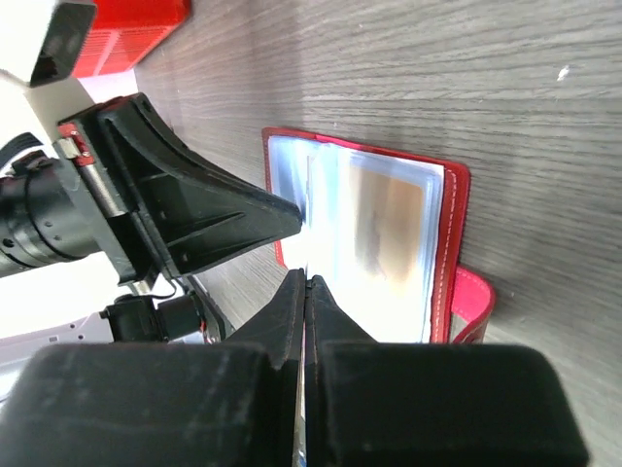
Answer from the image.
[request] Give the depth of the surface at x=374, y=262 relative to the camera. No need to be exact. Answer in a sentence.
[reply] The estimated depth of the surface at x=374, y=262 from the camera is 0.19 meters.
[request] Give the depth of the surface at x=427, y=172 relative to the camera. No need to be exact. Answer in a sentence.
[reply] The estimated depth of the surface at x=427, y=172 from the camera is 0.15 meters.
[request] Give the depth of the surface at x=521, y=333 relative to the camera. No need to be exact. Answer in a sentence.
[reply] The estimated depth of the surface at x=521, y=333 from the camera is 0.14 meters.
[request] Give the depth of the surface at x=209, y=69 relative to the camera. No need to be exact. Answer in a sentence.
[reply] The estimated depth of the surface at x=209, y=69 from the camera is 0.34 meters.
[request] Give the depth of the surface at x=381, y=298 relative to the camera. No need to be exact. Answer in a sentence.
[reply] The estimated depth of the surface at x=381, y=298 from the camera is 0.20 meters.
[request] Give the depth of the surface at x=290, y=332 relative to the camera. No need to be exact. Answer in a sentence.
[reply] The estimated depth of the surface at x=290, y=332 from the camera is 0.09 meters.
